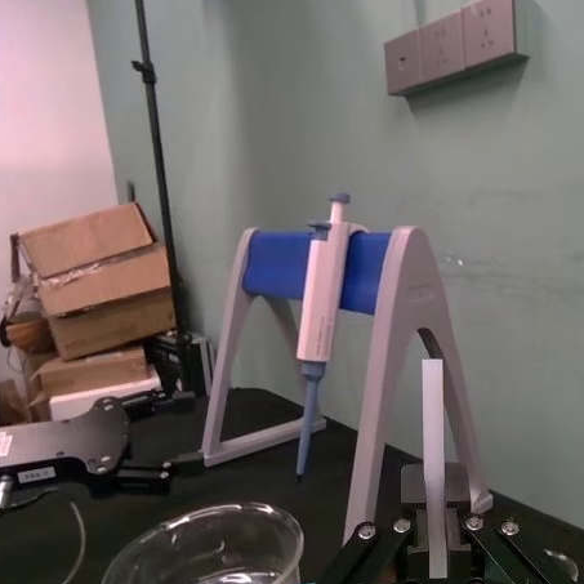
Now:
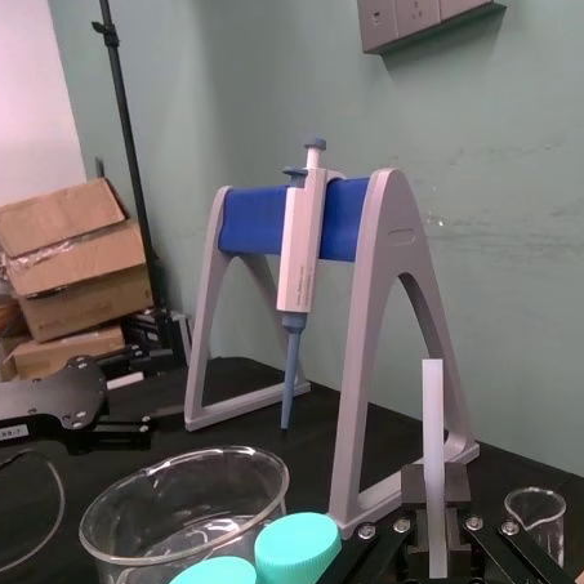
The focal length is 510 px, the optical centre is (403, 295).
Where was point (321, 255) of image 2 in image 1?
[342, 305]
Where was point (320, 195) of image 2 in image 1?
[342, 247]
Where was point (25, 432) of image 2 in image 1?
[52, 474]
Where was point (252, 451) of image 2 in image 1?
[269, 510]
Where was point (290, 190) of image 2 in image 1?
[314, 242]
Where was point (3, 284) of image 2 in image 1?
[33, 302]
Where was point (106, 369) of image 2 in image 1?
[130, 410]
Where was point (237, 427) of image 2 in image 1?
[255, 463]
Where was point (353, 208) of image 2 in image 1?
[375, 262]
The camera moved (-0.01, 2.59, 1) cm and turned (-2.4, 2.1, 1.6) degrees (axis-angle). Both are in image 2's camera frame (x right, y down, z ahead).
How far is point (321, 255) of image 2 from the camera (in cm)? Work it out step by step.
Match in image 1: (342, 305)
Lens distortion: small
Corrected for the turn = (342, 305) rotated by (2.4, -2.1, -1.6) degrees = (323, 286)
Disparity in y = 286 - 255 = 31 px
Pixels from centre = 286 - 295 = -9 px
Depth = (focal length · move down - pixels from centre · move ahead) / disparity = (510 · 2.59 - (-9) · 1) / 31 = (1320.9 - (-9)) / 31 = 1329.9 / 31 = 42.9 cm
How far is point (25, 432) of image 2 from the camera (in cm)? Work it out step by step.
Match in image 1: (52, 474)
Lens distortion: small
Corrected for the turn = (52, 474) rotated by (2.4, -2.1, -1.6) degrees = (34, 465)
Disparity in y = 465 - 432 = 33 px
Pixels from centre = 465 - 295 = 170 px
Depth = (focal length · move down - pixels from centre · move ahead) / disparity = (510 · 2.59 - 170 · 1) / 33 = (1320.9 - 170) / 33 = 1150.9 / 33 = 34.9 cm
